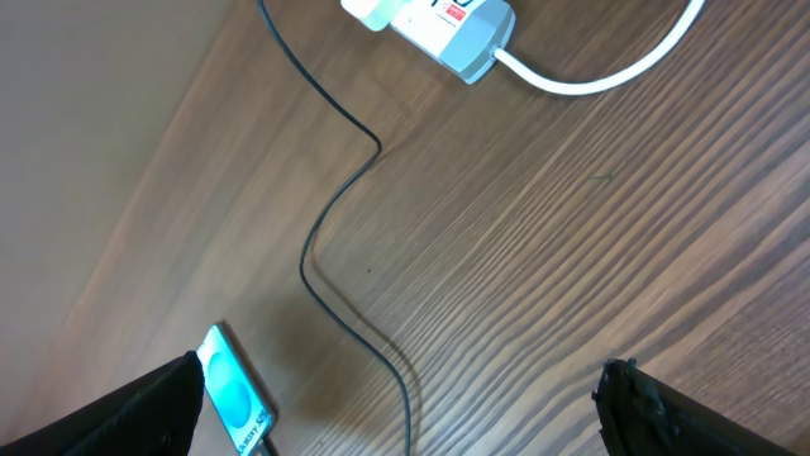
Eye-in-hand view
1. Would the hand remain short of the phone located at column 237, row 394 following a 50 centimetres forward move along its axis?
no
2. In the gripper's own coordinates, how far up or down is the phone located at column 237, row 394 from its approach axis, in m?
0.283 metres down
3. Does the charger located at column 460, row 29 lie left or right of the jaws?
right
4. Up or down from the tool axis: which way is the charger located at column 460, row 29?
up
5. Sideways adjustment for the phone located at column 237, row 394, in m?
0.182 metres left
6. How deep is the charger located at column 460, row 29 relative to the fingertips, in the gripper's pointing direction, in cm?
30.4 centimetres
